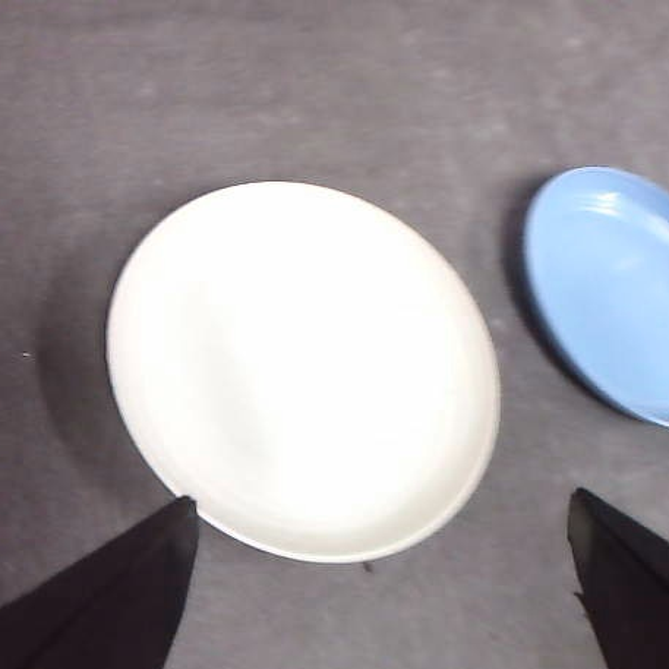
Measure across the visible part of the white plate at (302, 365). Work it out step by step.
Physical size ~ 20.3 cm
Opposite edges: (147, 234), (461, 507)
Apparent size = sqrt((461 - 147)**2 + (507 - 234)**2) = 416 px
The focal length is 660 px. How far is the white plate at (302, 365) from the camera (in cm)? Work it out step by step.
Depth = focal length * physical size / apparent size = 660 * 20.3 / 416 = 32.2 cm
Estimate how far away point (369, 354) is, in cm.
36.9
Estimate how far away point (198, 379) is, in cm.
32.0
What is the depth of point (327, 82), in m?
0.444
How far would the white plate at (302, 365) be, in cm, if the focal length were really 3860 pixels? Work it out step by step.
Depth = focal length * physical size / apparent size = 3860 * 20.3 / 416 = 188.4 cm
